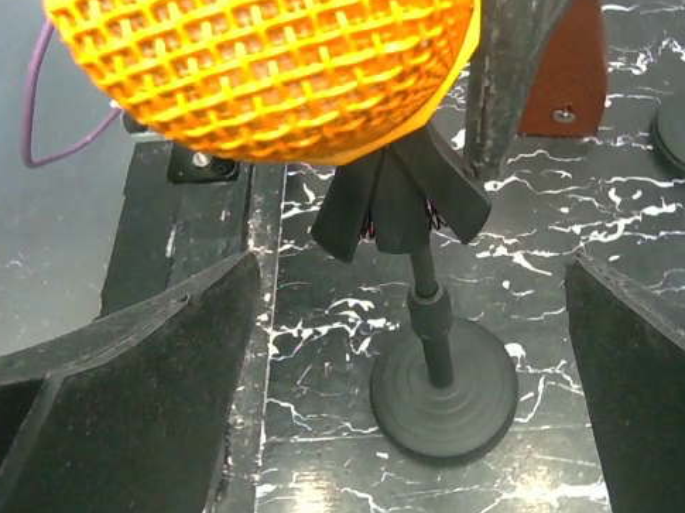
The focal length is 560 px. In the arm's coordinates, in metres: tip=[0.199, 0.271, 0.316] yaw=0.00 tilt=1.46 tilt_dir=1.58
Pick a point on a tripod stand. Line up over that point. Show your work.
Tripod stand: at (444, 389)
Spot straight below the gripper: (409, 267)
Offset right in the image ≈ 0.008 m
Offset up in the image ≈ 0.045 m, after correcting for the viewing angle (in raw pixels, the point is below the landing spot)
Image right, in the arm's axes = (cos(yaw), sin(yaw)) = (cos(0.00), sin(0.00)) = (1.000, 0.000)
Image up, in the arm's axes = (-sin(yaw), cos(yaw)) = (0.000, 1.000)
Move = offset right * image right + offset up * image up = 0.008 * (1.000, 0.000) + 0.045 * (0.000, 1.000) = (0.008, 0.045) m
Goal = tip + move = (0.199, 0.271) + (0.008, 0.045) = (0.207, 0.316) m
Length of the move = sqrt(0.008^2 + 0.045^2) = 0.046 m
Lined up before the move (within 0.02 m)? 0.046 >= 0.02, so no
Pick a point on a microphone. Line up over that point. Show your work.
Microphone: at (270, 3)
Spot straight below the gripper: (409, 267)
Offset right in the image ≈ -0.010 m
Offset up in the image ≈ -0.014 m, after correcting for the viewing angle (in raw pixels, the point is above the landing spot)
Image right, in the arm's axes = (cos(yaw), sin(yaw)) = (cos(0.00), sin(0.00)) = (1.000, 0.000)
Image up, in the arm's axes = (-sin(yaw), cos(yaw)) = (0.000, 1.000)
Move = offset right * image right + offset up * image up = -0.010 * (1.000, 0.000) + (-0.014) * (0.000, 1.000) = (-0.010, -0.014) m
Goal = tip + move = (0.199, 0.271) + (-0.010, -0.014) = (0.189, 0.257) m
Length of the move = sqrt((-0.010)^2 + (-0.014)^2) = 0.017 m
Lined up before the move (within 0.02 m)? 0.017 < 0.02, so yes
